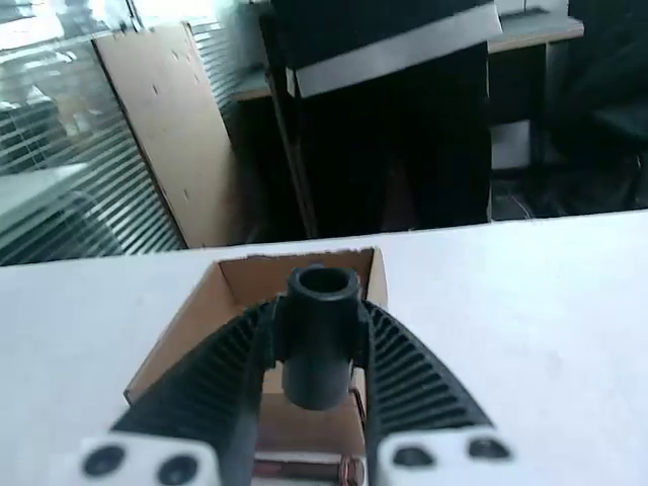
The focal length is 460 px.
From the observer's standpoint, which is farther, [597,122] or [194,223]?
[597,122]

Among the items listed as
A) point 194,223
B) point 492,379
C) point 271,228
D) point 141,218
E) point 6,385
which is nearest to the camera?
point 492,379

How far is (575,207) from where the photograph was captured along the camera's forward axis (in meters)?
1.707

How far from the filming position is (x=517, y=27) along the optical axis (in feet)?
4.743

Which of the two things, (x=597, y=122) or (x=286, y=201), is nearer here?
(x=597, y=122)

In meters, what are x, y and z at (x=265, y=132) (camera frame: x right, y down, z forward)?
(-0.254, -0.417, 1.712)

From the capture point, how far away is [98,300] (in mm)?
503

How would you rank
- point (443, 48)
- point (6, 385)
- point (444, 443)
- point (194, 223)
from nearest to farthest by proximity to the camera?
point (444, 443)
point (6, 385)
point (443, 48)
point (194, 223)

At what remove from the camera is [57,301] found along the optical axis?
519mm

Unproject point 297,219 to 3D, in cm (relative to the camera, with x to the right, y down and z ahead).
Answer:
(-15.8, -10.5, 198.0)

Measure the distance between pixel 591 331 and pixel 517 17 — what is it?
158.9cm

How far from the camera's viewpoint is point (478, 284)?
39.6cm

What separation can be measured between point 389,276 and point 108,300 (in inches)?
12.04

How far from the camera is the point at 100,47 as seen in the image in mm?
1008

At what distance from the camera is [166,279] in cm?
51.3

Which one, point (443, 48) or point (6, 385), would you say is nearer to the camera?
point (6, 385)

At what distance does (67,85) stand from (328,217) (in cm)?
61.0

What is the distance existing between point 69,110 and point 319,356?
103.5 cm

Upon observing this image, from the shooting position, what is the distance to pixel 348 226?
103.6cm

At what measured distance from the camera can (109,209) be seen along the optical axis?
102.4cm

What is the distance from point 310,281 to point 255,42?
6.406ft

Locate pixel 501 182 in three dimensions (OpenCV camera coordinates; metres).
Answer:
(0.689, -0.248, 1.874)

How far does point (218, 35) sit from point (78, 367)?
142.7 centimetres
